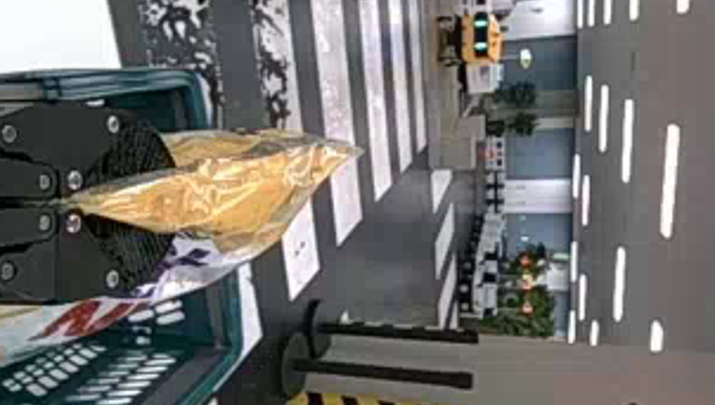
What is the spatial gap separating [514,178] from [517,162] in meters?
0.440

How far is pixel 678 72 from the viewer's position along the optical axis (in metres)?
5.394

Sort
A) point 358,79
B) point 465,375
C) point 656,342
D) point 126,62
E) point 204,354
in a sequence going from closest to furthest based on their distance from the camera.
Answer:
point 204,354
point 126,62
point 465,375
point 358,79
point 656,342

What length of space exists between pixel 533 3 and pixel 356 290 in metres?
11.117

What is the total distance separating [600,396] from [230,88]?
217.3cm

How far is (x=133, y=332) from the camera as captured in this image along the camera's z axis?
15.07 inches

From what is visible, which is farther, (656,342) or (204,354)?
(656,342)

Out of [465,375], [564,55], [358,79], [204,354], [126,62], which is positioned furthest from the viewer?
[564,55]

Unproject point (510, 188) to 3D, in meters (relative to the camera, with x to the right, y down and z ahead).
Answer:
(4.007, -0.375, 13.727)

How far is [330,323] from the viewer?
2.869 meters

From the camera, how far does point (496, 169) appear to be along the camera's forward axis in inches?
525.83

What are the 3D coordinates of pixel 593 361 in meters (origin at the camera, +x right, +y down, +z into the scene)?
(1.219, 0.825, 2.706)

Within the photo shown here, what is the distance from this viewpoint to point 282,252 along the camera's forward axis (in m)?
2.493

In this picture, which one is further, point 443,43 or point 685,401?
point 443,43

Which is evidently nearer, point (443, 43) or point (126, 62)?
point (126, 62)

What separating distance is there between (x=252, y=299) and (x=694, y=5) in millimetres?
5071

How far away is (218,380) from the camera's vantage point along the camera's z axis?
1.091 ft

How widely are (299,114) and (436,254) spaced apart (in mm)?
4673

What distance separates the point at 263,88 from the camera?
2295 millimetres

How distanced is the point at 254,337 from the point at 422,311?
401.8 cm

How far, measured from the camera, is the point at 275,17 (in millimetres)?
2413

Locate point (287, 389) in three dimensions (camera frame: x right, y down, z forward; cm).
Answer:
(-34.0, 90.5, 246.7)

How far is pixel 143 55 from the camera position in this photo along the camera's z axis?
1.555m
